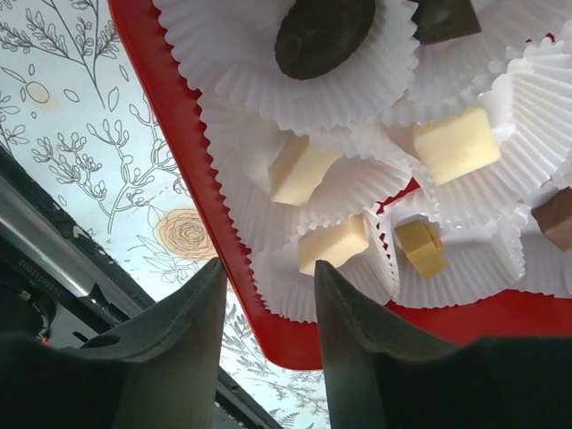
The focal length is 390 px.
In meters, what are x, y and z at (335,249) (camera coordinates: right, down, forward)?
(0.021, 0.015, 0.165)

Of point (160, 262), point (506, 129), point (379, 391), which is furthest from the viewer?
point (160, 262)

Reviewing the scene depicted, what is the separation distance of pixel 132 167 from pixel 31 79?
0.053 m

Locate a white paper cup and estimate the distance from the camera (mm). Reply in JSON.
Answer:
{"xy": [291, 286], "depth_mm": 187}

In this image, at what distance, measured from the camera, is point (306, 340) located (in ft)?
0.623

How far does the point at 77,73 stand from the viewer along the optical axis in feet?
0.498

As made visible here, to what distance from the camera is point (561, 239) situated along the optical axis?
0.170 meters

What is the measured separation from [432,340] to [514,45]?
7.4cm

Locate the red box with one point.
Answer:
(166, 117)

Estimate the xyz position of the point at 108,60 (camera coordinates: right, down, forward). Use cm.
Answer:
(-6.9, -6.0, 14.8)

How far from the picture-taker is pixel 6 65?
0.491 feet

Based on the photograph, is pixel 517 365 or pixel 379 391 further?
pixel 379 391

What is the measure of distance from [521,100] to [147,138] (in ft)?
0.475

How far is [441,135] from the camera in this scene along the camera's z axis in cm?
11.3

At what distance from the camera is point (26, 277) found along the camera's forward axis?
22.3 centimetres

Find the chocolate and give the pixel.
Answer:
(455, 144)

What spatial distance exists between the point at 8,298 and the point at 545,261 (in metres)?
0.283

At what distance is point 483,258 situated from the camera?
7.33 inches

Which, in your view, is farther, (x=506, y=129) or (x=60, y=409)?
(x=506, y=129)

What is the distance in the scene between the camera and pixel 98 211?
0.199m
